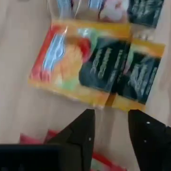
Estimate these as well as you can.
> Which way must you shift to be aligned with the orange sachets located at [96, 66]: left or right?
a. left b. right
a. left
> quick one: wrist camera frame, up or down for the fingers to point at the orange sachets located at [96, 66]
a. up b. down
a. up
